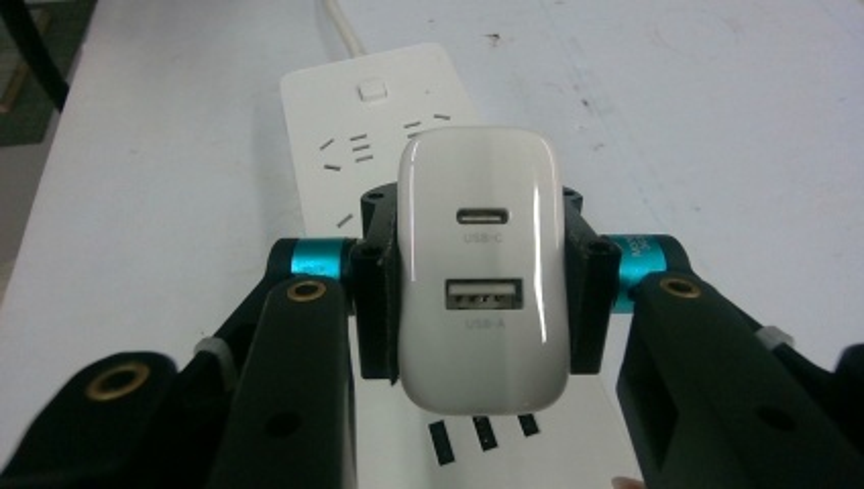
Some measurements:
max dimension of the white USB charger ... 0.06 m
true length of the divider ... not in view
